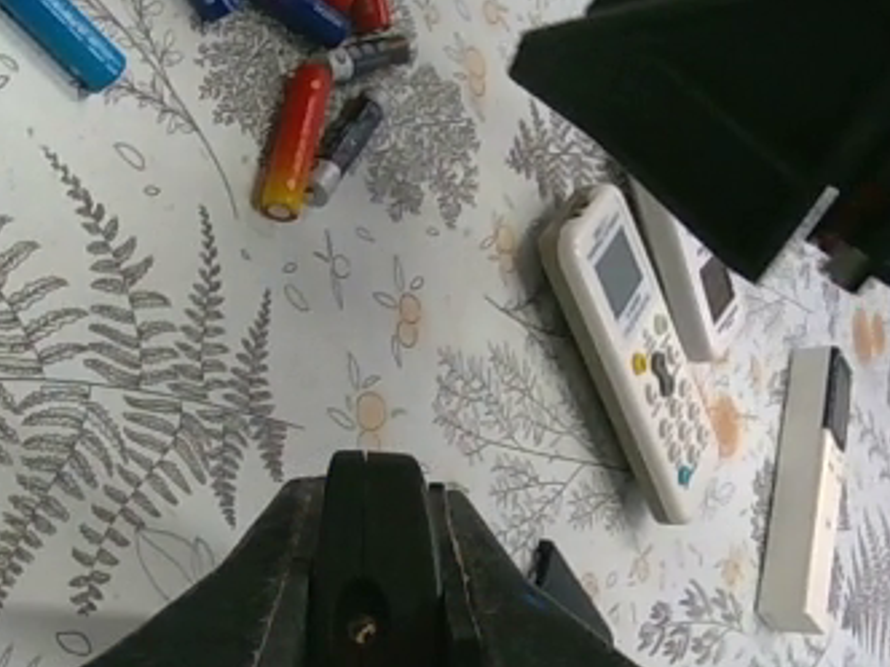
(1) Is the remote control at (800, 491)'s width under 0.02 m? Format: JSON
Solution: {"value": false}
(2) Quick one: depth of the remote control at (800, 491)? In meters, please. Format: JSON
Solution: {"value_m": 0.525}
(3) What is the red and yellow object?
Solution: A battery
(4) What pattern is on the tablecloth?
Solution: It has a botanical print with ferns, leafy sprigs and small orange shapes.
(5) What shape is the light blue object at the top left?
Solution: It is a cylinder.
